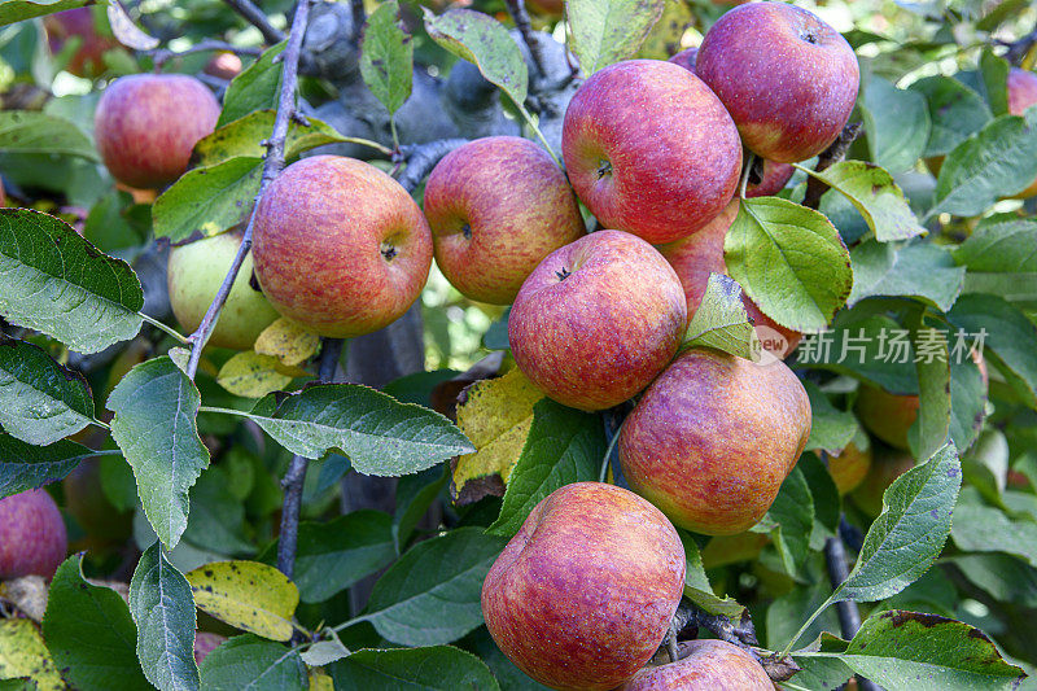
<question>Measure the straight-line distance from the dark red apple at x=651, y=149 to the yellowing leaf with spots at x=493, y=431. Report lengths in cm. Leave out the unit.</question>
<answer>13.0</answer>
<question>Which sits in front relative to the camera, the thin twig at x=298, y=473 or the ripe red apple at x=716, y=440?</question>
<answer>ripe red apple</answer>
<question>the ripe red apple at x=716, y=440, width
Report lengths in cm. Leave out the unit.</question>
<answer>7.3</answer>
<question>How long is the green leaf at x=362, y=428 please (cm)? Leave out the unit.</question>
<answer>8.7</answer>
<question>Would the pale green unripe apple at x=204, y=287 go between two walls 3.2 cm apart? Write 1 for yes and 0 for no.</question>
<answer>0</answer>
